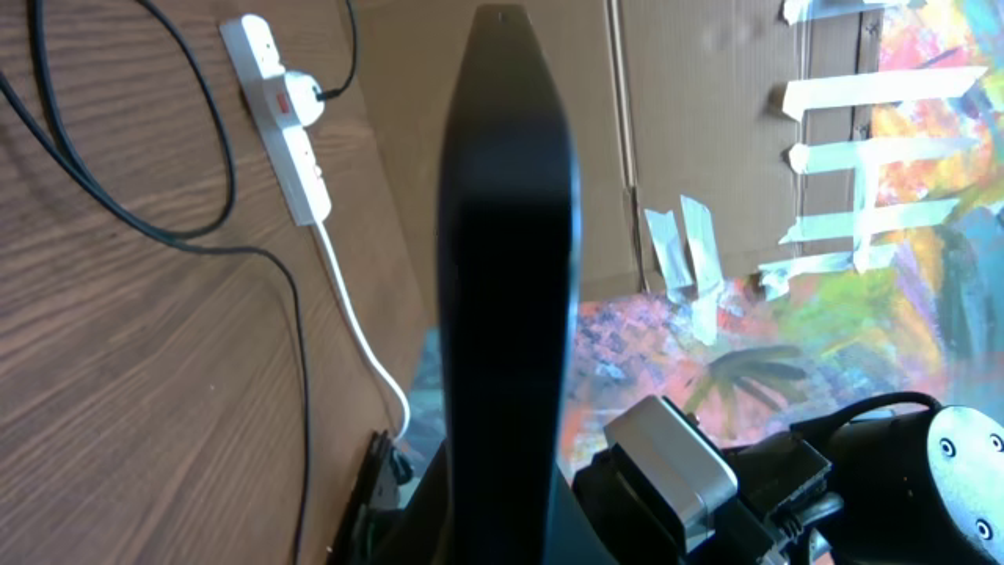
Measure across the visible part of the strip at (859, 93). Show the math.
Actual span ≈ 31.9 cm
Opposite edges: (784, 101), (973, 82)
Span in the image = √((973 − 784)² + (101 − 82)²) = 190 px
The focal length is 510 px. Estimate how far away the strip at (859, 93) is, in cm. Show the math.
Depth = focal length × actual span ÷ span in the image = 510 × 31.9 ÷ 190 = 85.6 cm
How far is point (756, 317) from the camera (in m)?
1.054
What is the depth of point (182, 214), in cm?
37.6
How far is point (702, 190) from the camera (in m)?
0.944
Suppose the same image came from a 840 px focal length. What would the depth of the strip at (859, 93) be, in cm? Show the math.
Depth = focal length × actual span ÷ span in the image = 840 × 31.9 ÷ 190 = 141.0 cm
